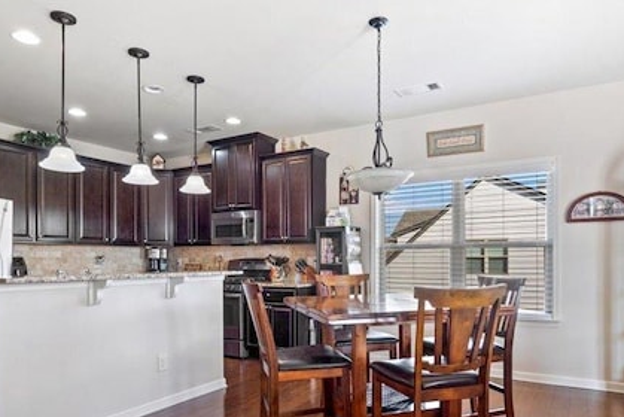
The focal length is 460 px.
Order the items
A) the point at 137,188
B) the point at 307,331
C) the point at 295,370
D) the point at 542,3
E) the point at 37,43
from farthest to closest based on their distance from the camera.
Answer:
the point at 137,188, the point at 307,331, the point at 37,43, the point at 542,3, the point at 295,370

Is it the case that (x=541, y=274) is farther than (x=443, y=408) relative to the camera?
Yes

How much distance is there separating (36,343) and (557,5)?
12.0 feet

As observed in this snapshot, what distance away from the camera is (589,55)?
11.4 ft

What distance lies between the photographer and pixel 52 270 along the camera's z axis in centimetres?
553

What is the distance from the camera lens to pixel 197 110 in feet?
15.8

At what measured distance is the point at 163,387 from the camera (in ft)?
11.1

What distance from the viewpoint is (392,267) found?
499 centimetres

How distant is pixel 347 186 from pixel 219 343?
2.28 meters

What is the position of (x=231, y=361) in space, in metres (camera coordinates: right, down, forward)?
(-0.90, 1.71, 5.02)

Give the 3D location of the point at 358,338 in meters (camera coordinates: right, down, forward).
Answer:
(0.23, 0.66, 2.28)

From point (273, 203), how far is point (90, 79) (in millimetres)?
2261

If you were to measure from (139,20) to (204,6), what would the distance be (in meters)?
0.47

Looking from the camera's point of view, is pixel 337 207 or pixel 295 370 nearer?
pixel 295 370

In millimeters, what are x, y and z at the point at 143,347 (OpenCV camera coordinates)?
(-1222, 1016, 3284)

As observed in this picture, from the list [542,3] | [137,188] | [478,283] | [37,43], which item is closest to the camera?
[542,3]

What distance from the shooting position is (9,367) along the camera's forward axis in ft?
8.22

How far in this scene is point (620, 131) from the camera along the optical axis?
3.92 metres

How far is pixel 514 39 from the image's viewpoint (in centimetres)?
323

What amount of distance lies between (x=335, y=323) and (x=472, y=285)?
2770 mm

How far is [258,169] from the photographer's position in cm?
554

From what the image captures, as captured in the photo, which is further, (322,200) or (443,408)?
(322,200)

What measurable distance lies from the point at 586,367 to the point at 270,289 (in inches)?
124
